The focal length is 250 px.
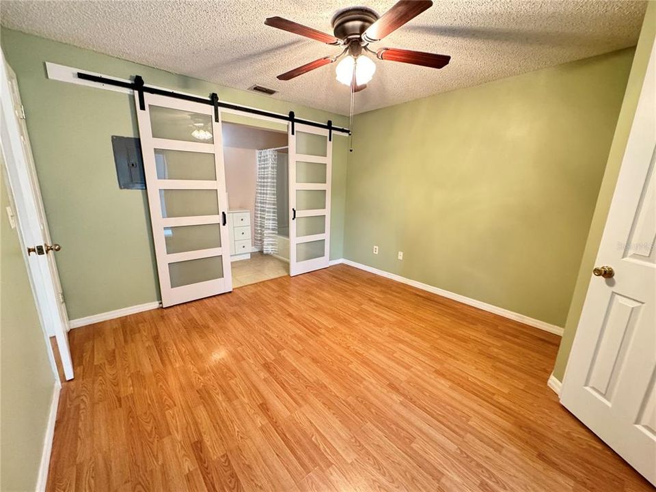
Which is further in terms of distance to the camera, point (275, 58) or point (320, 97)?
point (320, 97)

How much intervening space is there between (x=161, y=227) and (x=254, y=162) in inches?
112

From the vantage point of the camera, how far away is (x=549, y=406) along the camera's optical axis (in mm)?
1625

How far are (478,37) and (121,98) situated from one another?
3.05m

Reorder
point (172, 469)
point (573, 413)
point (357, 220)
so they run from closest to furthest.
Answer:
point (172, 469) < point (573, 413) < point (357, 220)

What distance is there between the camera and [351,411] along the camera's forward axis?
5.18 feet

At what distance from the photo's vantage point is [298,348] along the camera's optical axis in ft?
7.14

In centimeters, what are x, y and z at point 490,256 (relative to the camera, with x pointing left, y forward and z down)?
(-182, 282, 12)

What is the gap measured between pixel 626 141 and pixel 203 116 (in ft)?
11.0

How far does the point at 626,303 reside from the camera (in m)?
1.29

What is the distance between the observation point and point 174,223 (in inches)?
106

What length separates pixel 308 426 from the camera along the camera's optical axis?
4.82 feet

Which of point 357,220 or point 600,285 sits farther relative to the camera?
point 357,220

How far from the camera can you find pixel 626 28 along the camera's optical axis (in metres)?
1.69

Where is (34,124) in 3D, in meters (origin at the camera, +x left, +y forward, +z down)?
(2.35, 2.01, -0.97)

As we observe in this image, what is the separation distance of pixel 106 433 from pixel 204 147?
2.53 m

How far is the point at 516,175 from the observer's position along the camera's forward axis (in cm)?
255

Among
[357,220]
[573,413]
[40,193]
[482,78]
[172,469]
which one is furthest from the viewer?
[357,220]

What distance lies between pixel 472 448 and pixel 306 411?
0.94 m

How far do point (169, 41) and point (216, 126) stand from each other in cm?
87

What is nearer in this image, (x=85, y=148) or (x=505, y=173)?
(x=85, y=148)

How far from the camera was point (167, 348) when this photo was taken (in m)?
2.12

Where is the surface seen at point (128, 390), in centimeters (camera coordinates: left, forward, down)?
(134, 169, 98)
